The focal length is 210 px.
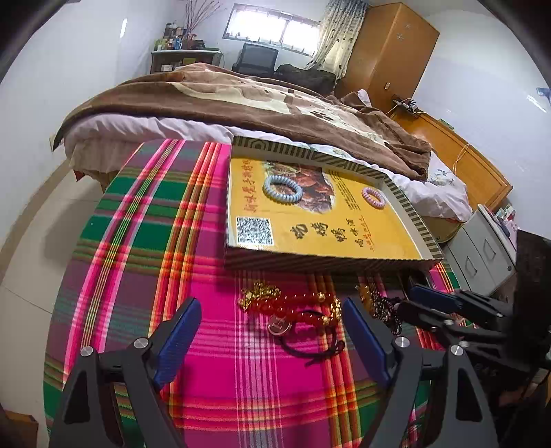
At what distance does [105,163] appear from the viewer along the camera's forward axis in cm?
43.4

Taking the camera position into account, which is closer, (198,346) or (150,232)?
(198,346)

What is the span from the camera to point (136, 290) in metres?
0.152

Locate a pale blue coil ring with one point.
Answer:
(282, 188)

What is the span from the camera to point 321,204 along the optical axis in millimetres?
296

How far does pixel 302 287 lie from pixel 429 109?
221.4 centimetres

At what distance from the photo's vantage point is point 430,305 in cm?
16.0

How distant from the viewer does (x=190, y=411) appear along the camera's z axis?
0.105m

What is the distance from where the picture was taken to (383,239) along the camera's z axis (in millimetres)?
290

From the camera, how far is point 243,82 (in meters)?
0.960

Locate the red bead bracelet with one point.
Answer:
(293, 307)

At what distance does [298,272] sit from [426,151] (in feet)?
4.511

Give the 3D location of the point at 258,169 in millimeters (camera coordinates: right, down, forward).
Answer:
(-23, -111, 313)

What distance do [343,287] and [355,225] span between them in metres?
0.110

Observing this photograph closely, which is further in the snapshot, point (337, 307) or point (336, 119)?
point (336, 119)

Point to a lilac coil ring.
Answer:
(374,198)

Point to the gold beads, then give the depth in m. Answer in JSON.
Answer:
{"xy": [257, 293], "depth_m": 0.182}

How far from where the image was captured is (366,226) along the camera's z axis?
29.5 cm

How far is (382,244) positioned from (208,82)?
3.415 feet

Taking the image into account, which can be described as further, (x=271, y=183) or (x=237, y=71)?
(x=237, y=71)

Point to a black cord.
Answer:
[310,345]

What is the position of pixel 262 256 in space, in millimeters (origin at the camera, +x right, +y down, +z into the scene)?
(-9, 13, 179)

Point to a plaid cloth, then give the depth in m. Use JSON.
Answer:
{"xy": [145, 221], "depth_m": 0.200}
